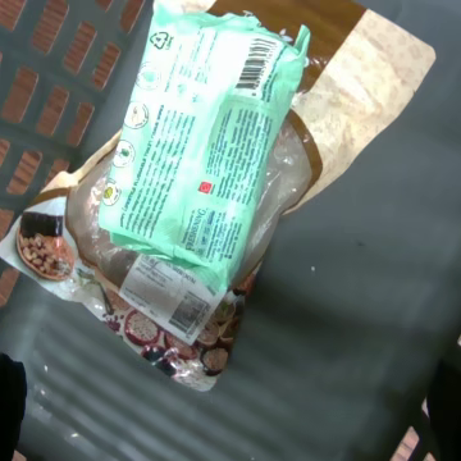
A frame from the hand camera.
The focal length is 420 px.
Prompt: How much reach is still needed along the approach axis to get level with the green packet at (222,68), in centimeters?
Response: 13.1 centimeters

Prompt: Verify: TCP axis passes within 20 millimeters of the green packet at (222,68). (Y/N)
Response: N

